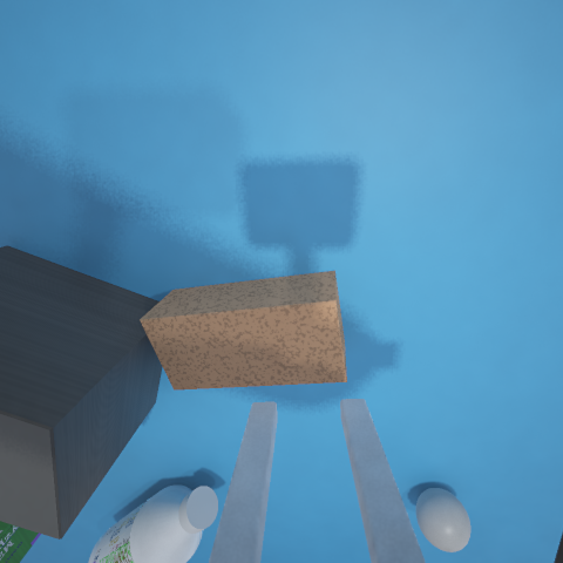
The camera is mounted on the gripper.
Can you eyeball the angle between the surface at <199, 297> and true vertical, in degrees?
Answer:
0
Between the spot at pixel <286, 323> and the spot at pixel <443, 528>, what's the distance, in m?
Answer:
0.213
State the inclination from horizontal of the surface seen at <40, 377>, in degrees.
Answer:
90
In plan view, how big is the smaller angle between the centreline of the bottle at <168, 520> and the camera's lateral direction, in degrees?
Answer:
50
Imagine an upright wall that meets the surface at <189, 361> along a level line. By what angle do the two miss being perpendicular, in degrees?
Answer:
0
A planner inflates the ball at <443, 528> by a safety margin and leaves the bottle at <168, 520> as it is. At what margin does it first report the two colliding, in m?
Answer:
0.169
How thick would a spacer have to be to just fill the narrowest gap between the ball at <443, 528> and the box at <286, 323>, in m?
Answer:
0.159
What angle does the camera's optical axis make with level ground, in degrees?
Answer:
62
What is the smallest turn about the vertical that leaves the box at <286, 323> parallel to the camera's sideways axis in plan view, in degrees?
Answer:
12
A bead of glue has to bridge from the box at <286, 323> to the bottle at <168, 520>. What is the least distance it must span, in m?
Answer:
0.134
